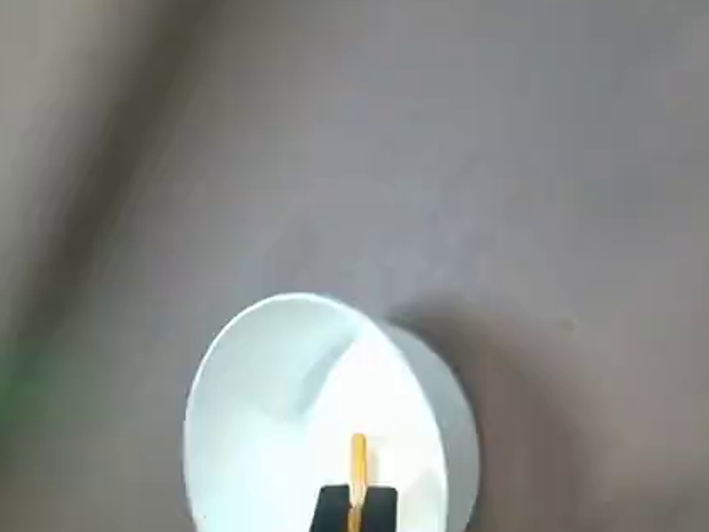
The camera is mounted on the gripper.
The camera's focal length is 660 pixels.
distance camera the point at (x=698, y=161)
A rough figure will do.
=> About 19 cm.
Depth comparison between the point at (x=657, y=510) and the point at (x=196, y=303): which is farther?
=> The point at (x=196, y=303).
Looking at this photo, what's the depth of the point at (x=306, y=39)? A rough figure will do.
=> About 29 cm.
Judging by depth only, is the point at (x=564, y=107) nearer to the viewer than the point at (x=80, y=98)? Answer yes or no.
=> Yes.
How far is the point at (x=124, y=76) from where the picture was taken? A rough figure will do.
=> About 37 cm.
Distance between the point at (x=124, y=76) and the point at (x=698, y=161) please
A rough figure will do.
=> About 30 cm.
